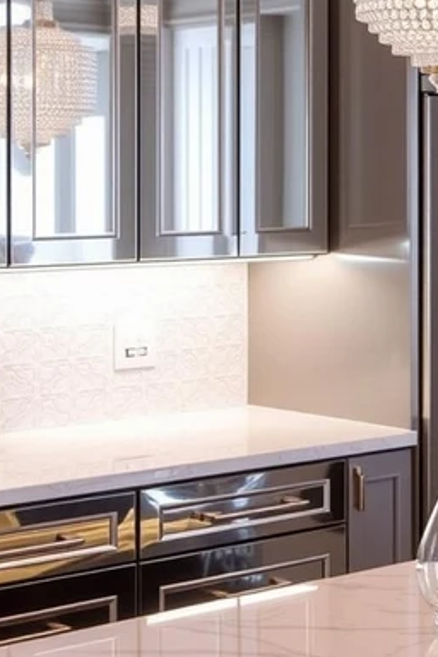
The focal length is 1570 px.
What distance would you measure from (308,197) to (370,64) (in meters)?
0.40

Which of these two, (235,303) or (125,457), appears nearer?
(125,457)

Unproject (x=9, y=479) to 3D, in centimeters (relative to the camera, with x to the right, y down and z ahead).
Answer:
(-45, 33, 345)

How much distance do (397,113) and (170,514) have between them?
1217 mm

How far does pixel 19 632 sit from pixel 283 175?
143cm

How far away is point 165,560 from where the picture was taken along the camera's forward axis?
367 centimetres

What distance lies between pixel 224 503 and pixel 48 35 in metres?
1.19

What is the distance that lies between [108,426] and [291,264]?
713mm

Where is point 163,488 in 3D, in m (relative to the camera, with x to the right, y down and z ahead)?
(-0.13, 0.36, 3.65)

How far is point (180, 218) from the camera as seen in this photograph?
401cm

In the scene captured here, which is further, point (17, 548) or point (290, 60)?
point (290, 60)

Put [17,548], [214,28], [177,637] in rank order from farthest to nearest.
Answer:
[214,28], [17,548], [177,637]

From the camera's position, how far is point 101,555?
356 centimetres

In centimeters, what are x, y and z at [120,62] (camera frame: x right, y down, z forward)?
(-24, -66, 385)

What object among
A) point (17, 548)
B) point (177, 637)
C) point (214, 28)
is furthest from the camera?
point (214, 28)

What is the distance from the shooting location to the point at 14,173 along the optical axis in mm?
3680

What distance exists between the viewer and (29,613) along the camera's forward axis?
3.46 meters

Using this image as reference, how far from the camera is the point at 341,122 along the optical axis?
4.26m

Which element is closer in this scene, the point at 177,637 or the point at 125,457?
the point at 177,637

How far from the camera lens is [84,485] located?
11.4ft

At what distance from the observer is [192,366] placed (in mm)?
4502

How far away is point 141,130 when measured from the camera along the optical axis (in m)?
3.91

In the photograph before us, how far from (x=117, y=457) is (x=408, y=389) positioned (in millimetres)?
827
